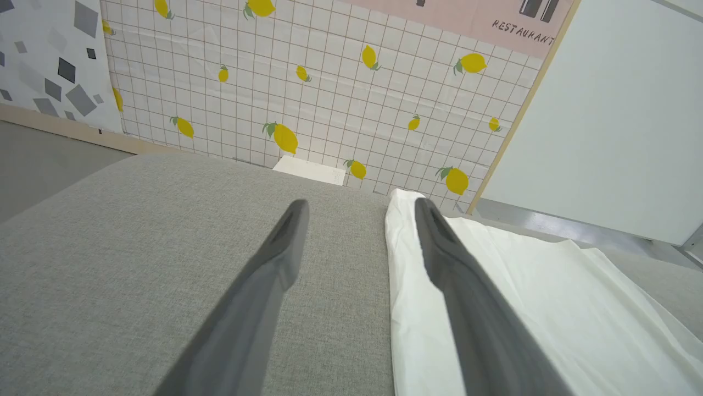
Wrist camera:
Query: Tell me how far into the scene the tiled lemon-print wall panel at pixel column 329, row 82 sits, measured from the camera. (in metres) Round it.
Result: Estimated at 0.77 metres.
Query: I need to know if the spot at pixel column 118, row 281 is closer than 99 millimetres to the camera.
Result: no
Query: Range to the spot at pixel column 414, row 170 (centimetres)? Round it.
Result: Somewhere near 88 centimetres.
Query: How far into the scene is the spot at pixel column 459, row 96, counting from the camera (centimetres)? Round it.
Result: 76 centimetres or so.
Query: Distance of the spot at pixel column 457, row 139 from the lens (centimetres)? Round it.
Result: Estimated at 82 centimetres.
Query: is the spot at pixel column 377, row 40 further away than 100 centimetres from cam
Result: no
